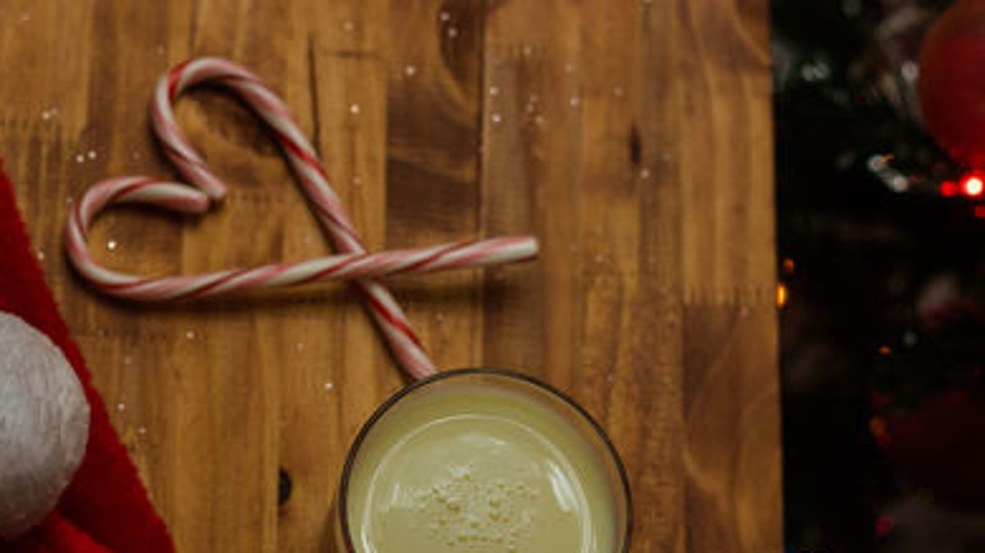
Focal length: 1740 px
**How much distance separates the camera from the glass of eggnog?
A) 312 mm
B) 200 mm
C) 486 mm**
C

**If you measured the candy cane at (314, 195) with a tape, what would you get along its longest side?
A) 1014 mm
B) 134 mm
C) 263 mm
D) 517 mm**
B

